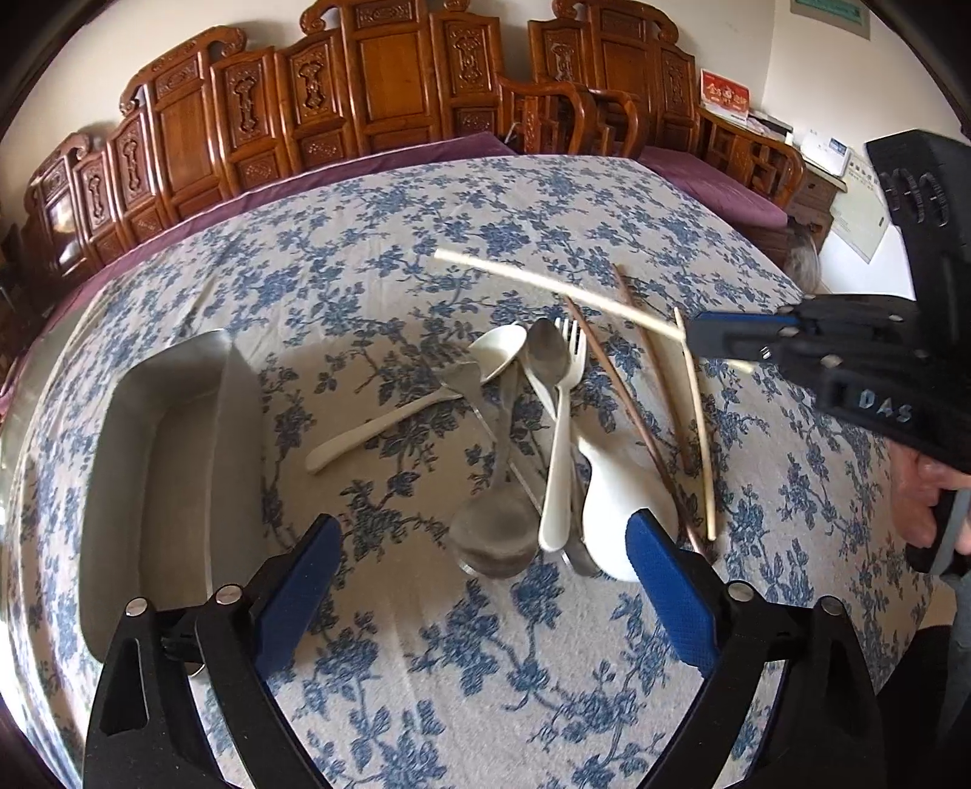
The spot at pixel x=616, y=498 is 0.024 m above the table.
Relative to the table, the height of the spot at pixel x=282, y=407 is 0.000 m.
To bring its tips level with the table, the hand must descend 0.055 m.
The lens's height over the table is 0.182 m.
